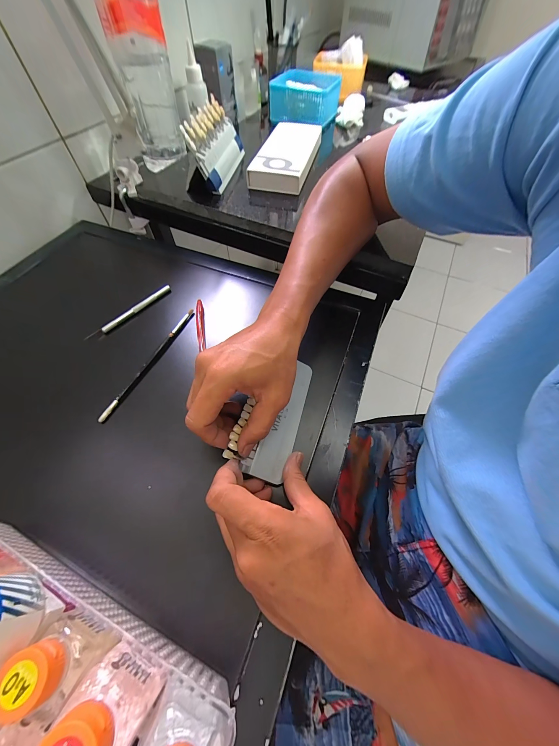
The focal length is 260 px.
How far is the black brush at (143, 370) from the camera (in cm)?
34.9
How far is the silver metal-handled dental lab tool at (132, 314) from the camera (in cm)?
39.4
